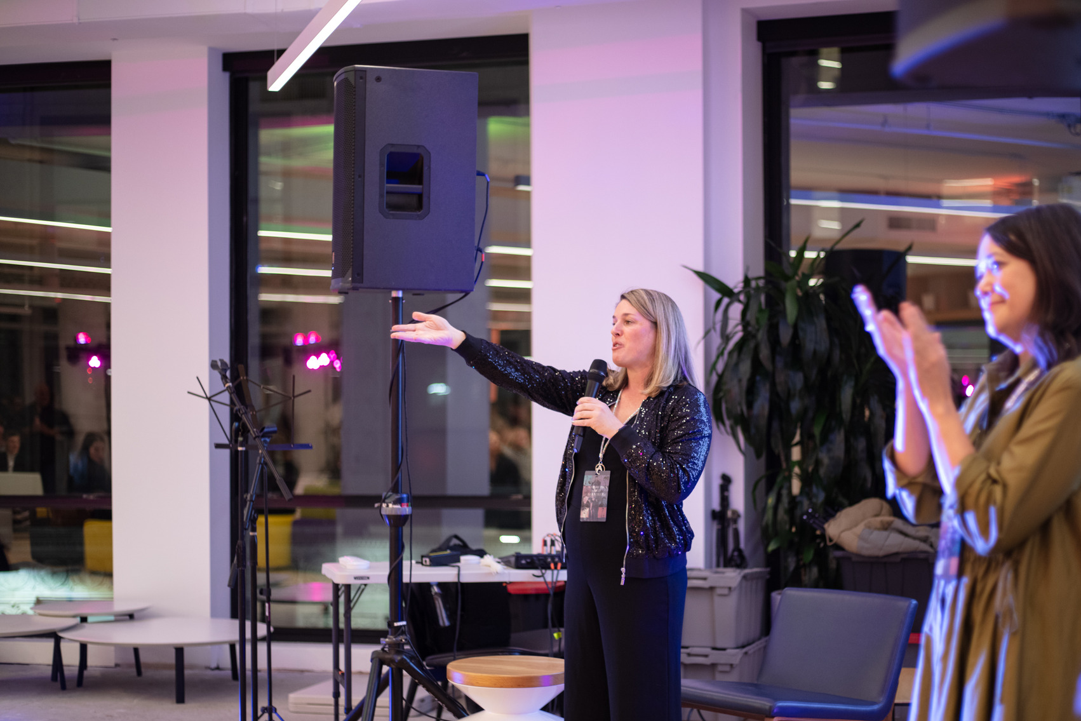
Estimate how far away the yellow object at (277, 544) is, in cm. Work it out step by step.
Edges: (275, 514), (275, 569)
True span ≈ 31.6 cm
Span in pixels = 569 - 514 = 55 px
Focal length ≈ 1070 px
Distance from the camera = focal length · true span / span in pixels = 1070 · 31.6 / 55 = 614.8 cm
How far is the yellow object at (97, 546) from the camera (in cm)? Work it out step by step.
Edges: (97, 518), (97, 573)
True span ≈ 31.9 cm
Span in pixels = 573 - 518 = 55 px
Distance from the camera = focal length · true span / span in pixels = 1070 · 31.9 / 55 = 620.6 cm
